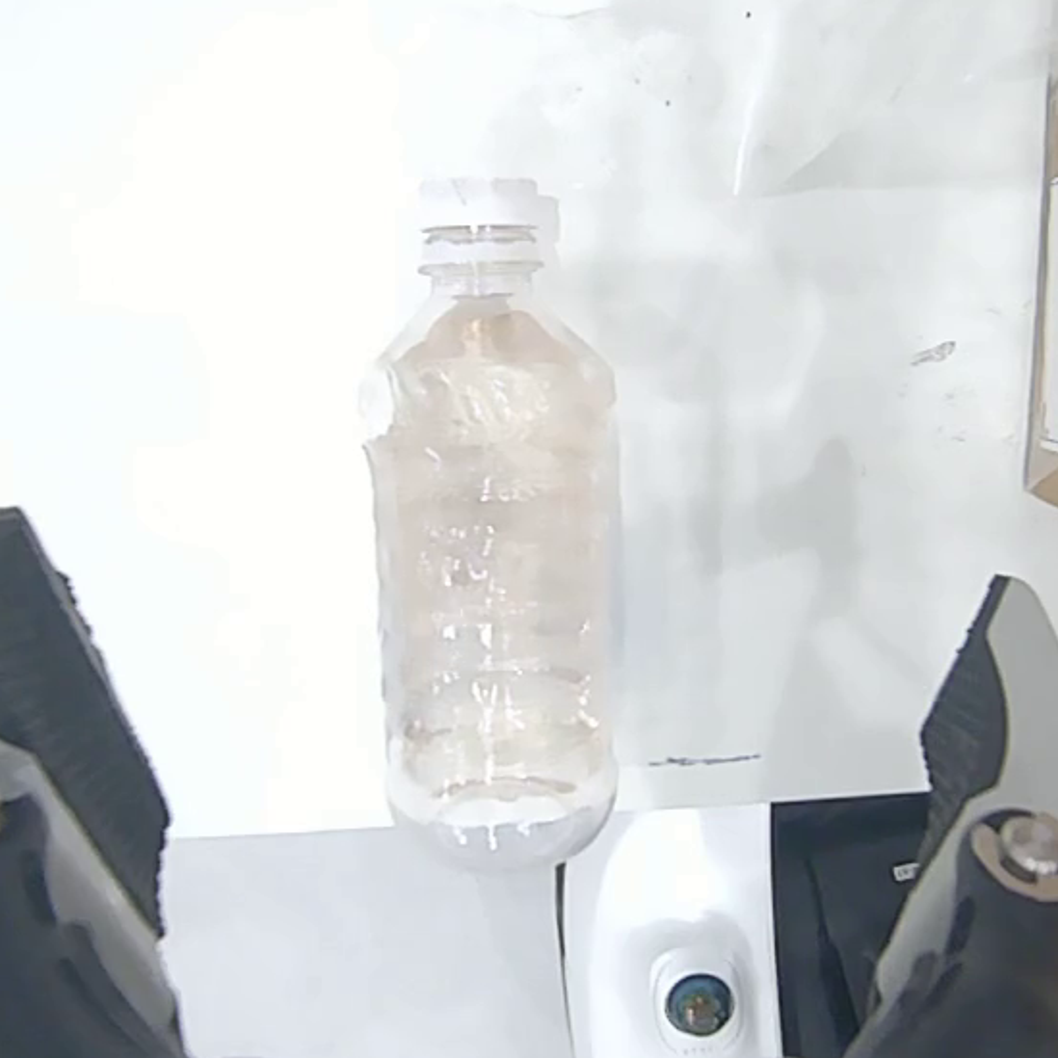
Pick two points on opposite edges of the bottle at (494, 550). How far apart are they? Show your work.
Real span ≈ 18.1 cm
Edges: (483, 179), (504, 867)
Span in the image = √((504 - 483)² + (867 - 179)²) = 688 px
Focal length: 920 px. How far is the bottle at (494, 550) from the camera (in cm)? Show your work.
Depth = focal length · real span / span in the image = 920 · 18.1 / 688 = 24.2 cm
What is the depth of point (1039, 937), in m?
0.077
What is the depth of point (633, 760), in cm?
31.1
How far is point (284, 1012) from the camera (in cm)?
108.0
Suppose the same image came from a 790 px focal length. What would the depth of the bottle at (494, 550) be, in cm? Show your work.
Depth = focal length · real span / span in the image = 790 · 18.1 / 688 = 20.8 cm
